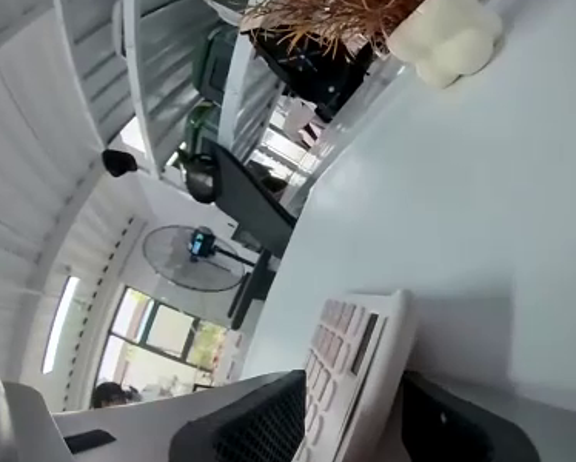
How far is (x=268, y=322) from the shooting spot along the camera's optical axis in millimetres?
408

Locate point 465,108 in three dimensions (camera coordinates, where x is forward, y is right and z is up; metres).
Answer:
(0.147, 0.137, 0.107)

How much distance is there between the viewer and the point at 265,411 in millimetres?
68

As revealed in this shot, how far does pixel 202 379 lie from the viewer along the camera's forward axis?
12.390 feet

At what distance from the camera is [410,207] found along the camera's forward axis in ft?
0.531

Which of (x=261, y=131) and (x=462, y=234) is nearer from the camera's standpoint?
(x=462, y=234)

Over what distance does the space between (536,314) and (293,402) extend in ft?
0.335

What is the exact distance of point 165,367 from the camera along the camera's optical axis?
3.749 m

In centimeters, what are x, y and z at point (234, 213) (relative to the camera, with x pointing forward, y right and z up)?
(111.8, -24.7, 8.3)

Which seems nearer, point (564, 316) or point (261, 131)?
point (564, 316)

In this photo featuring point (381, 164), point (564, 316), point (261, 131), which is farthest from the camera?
point (261, 131)

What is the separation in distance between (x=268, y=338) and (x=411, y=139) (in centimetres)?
35.2

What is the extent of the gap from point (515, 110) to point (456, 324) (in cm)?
13.8

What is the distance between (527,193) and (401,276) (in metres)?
0.088

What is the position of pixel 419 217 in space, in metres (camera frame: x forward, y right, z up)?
(0.145, 0.090, 0.011)

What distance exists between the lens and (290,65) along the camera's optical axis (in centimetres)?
49.5

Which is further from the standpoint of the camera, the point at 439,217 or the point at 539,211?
the point at 439,217

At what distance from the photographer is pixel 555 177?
0.059m

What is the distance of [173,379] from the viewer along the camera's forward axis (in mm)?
3703

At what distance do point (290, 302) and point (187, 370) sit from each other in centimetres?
460.3

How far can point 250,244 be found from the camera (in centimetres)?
427.7

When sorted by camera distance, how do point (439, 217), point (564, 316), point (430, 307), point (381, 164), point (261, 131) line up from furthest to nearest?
point (261, 131) → point (381, 164) → point (439, 217) → point (430, 307) → point (564, 316)

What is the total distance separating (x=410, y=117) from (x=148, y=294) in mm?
4541
